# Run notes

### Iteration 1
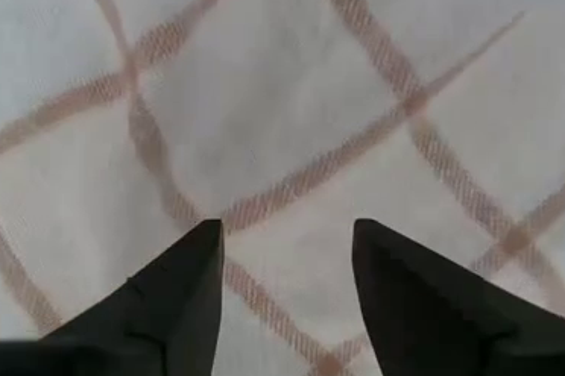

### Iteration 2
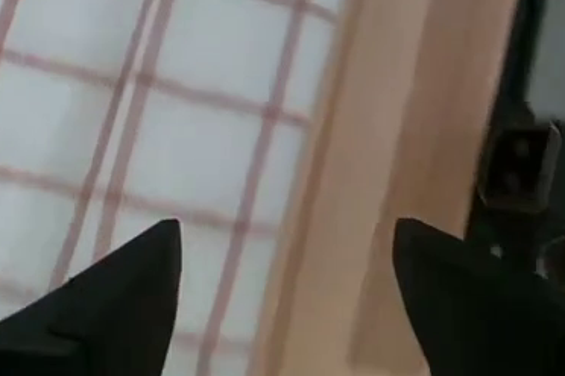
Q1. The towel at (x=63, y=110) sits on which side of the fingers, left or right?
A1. Pretty sure it's left.

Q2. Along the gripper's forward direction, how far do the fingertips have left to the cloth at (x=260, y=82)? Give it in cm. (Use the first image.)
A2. Approx. 4 cm.

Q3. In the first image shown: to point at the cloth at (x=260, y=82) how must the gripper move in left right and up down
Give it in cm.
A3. Move 1 cm left and 3 cm up.

